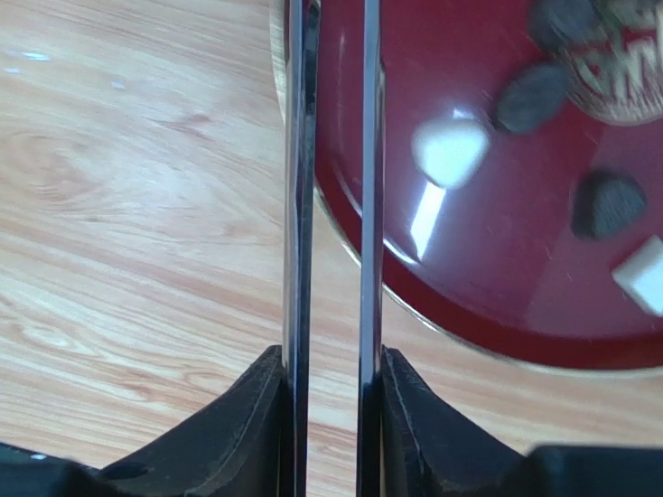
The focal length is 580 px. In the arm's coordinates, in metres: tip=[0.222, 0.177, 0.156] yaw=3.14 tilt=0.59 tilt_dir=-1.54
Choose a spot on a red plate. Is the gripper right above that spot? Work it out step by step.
Red plate: at (496, 276)
Going straight down, the gripper lands at: (337, 243)
Offset right in the image ≈ 0.079 m
Offset up in the image ≈ -0.017 m
Image right, in the arm's axes = (cos(yaw), sin(yaw)) = (cos(3.14), sin(3.14)) = (-1.000, 0.002)
Image up, in the arm's axes = (-sin(yaw), cos(yaw)) = (-0.002, -1.000)
Move = offset right × image right + offset up × image up = 0.079 × (-1.000, 0.002) + (-0.017) × (-0.002, -1.000) = (-0.079, 0.017) m
Target = tip + move = (0.222, 0.177) + (-0.079, 0.017) = (0.143, 0.194) m
Distance to move = √((-0.079)² + 0.017²) = 0.081 m
Lined up (within 0.02 m)? 0.081 ≥ 0.02, so no
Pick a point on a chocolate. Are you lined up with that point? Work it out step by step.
Chocolate: at (609, 194)
Going straight down, the gripper lands at: (337, 243)
Offset right in the image ≈ 0.120 m
Offset up in the image ≈ 0.026 m
Image right, in the arm's axes = (cos(yaw), sin(yaw)) = (cos(3.14), sin(3.14)) = (-1.000, 0.002)
Image up, in the arm's axes = (-sin(yaw), cos(yaw)) = (-0.002, -1.000)
Move = offset right × image right + offset up × image up = 0.120 × (-1.000, 0.002) + 0.026 × (-0.002, -1.000) = (-0.120, -0.026) m
Target = tip + move = (0.222, 0.177) + (-0.120, -0.026) = (0.102, 0.151) m
Distance to move = √((-0.120)² + (-0.026)²) = 0.123 m
Lined up (within 0.02 m)? 0.123 ≥ 0.02, so no
